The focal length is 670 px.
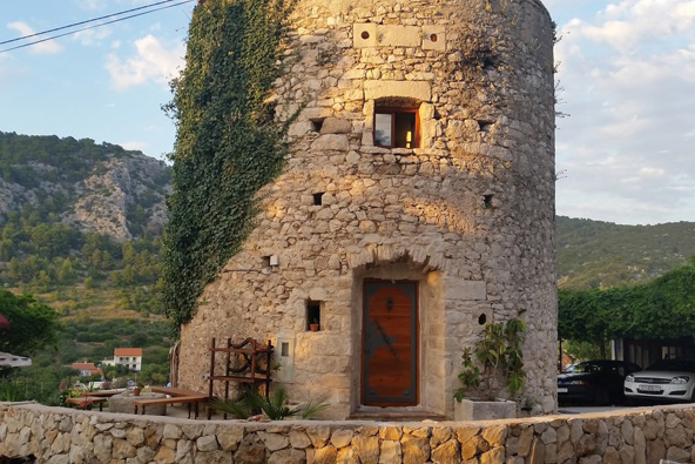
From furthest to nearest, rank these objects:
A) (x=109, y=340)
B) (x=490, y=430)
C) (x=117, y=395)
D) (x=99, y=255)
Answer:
(x=99, y=255)
(x=109, y=340)
(x=117, y=395)
(x=490, y=430)

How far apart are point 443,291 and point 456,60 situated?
3.47 meters

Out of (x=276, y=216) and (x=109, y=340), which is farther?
(x=109, y=340)

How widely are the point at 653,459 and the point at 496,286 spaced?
3.25 meters

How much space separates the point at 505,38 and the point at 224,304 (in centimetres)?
599

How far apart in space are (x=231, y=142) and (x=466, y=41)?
391 centimetres

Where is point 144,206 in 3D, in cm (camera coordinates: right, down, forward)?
(-1174, -150, 3887)

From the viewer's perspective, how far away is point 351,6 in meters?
9.96

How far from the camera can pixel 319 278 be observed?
9.50m

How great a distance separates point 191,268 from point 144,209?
96.1ft

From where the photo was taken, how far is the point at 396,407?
31.8 ft

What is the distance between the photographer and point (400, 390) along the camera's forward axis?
385 inches

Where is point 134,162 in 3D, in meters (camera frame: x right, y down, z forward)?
(-13.26, -4.31, 41.69)

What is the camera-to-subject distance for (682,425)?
776cm

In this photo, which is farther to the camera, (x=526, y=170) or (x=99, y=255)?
(x=99, y=255)

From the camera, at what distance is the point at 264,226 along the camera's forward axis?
32.4 ft

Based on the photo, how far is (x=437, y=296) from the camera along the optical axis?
31.7ft

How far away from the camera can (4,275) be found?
29.2 metres

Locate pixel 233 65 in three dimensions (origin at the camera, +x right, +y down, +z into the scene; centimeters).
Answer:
(-182, -265, 1063)

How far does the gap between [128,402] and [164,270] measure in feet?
9.03

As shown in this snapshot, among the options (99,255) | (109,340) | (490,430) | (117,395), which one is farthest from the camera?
(99,255)

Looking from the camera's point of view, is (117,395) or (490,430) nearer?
(490,430)

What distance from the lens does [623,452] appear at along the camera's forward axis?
23.4 ft
